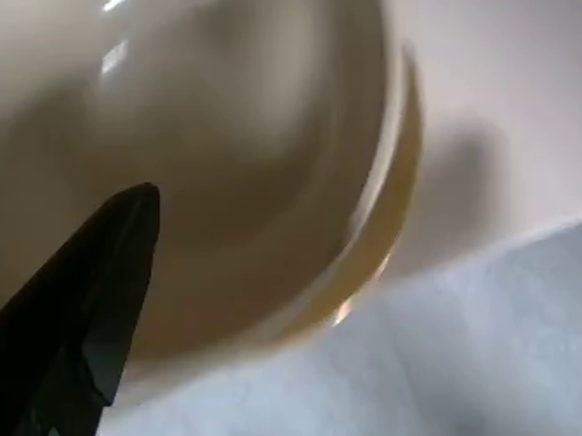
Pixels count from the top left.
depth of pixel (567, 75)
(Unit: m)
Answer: 0.166 meters
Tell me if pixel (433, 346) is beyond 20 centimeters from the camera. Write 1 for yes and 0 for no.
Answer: 1
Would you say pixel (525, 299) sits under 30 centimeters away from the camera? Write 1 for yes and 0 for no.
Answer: 0
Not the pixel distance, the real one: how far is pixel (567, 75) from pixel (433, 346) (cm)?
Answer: 43.1 centimeters
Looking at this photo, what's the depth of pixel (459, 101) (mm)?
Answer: 179 millimeters
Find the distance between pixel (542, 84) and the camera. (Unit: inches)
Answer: 6.7 inches
